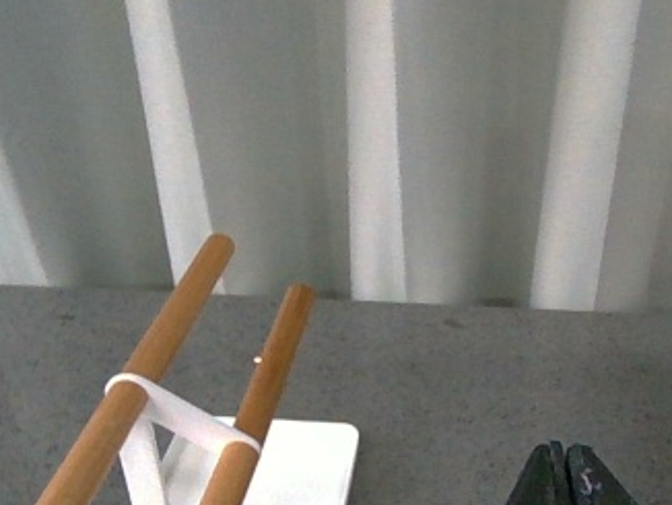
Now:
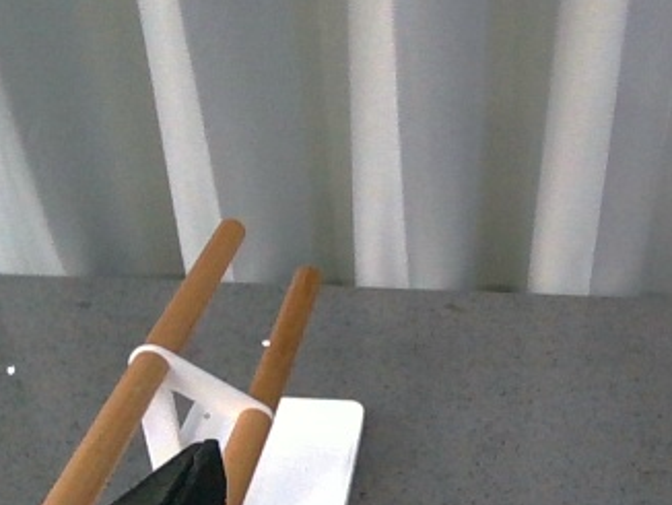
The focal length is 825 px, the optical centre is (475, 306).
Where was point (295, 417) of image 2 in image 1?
[286, 441]
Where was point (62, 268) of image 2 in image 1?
[46, 279]
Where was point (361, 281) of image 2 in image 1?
[358, 294]
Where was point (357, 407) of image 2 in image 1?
[351, 430]
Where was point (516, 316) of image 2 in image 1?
[518, 333]
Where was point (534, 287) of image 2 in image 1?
[537, 302]
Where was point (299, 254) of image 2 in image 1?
[293, 266]
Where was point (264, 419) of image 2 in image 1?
[251, 452]
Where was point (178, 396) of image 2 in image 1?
[158, 427]
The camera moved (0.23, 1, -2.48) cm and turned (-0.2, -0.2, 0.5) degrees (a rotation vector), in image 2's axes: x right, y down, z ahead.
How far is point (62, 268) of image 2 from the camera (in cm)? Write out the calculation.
Match in image 1: (46, 279)
Lens distortion: small
With the camera's turn undone = (46, 279) rotated by (0.2, 0.2, -0.5) degrees = (49, 280)
Disparity in x = 49 - 62 = -13 px
Pixels from centre = 49 - 475 = -426 px
Depth = (focal length · move right - pixels from centre · move ahead) / disparity = (825 · 0.23 - (-426) · (-2.48)) / (-13) = (189.75 - 1056.48) / (-13) = -866.73 / (-13) = 66.7 cm
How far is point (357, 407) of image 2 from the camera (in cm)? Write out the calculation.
Match in image 1: (351, 430)
Lens distortion: small
With the camera's turn undone = (351, 430) rotated by (0.2, 0.2, -0.5) degrees = (355, 428)
Disparity in y = 428 - 407 = 21 px
Pixels from centre = 428 - 306 = 122 px
Depth = (focal length · move down - pixels from centre · move ahead) / disparity = (825 · 1 - 122 · (-2.48)) / 21 = (825 - (-302.56)) / 21 = 1127.56 / 21 = 53.7 cm
